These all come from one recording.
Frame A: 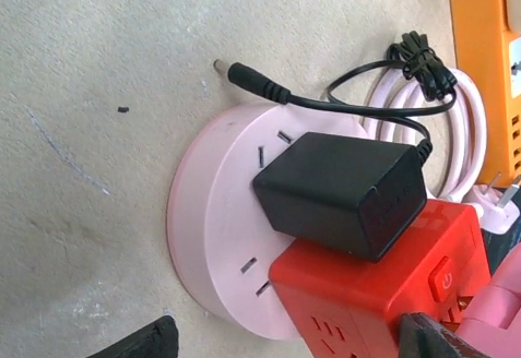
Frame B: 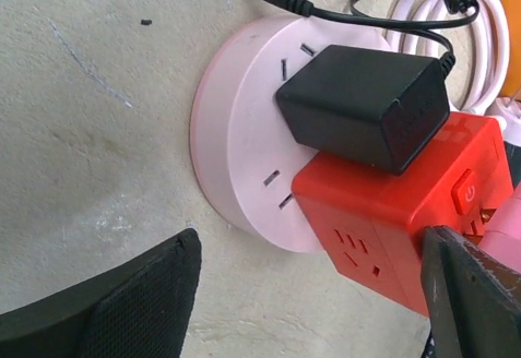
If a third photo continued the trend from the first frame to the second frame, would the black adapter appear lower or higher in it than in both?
higher

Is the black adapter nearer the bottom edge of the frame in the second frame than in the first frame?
no

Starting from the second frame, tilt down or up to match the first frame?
up

